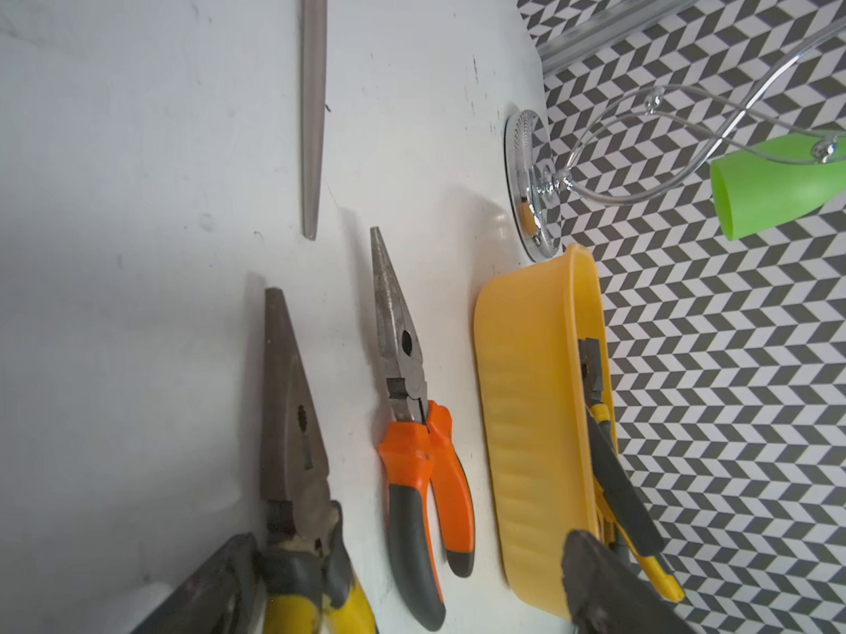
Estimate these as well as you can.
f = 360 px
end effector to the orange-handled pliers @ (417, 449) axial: 5.1 centimeters
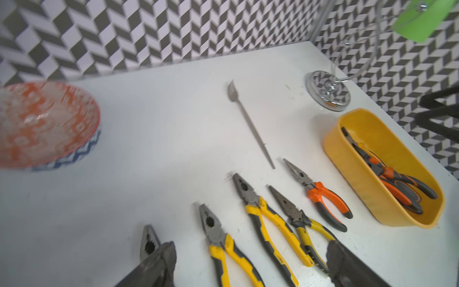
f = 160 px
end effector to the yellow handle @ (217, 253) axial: 7.1 centimeters
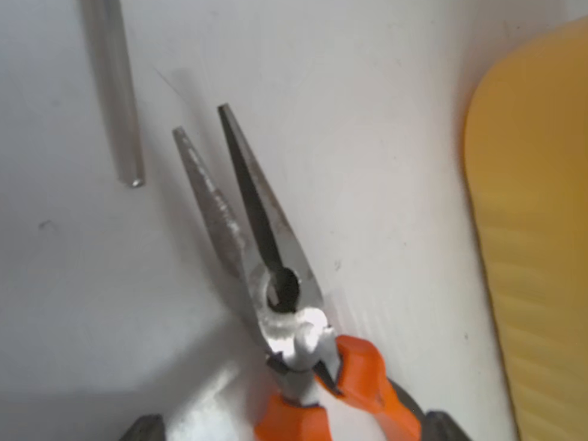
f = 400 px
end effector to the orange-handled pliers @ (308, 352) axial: 2.2 centimeters
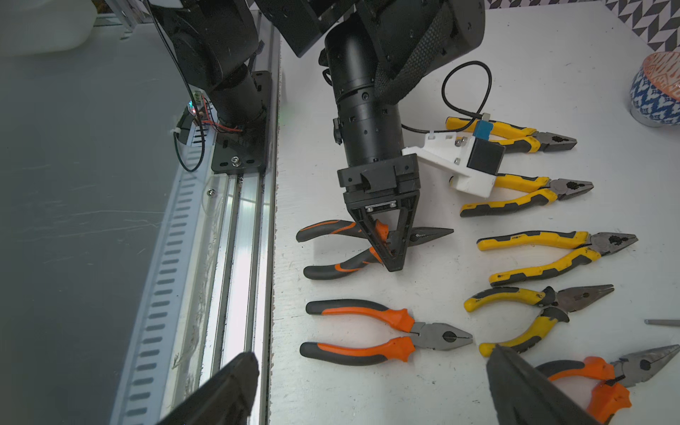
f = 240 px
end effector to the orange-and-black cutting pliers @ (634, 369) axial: 7.5 centimeters
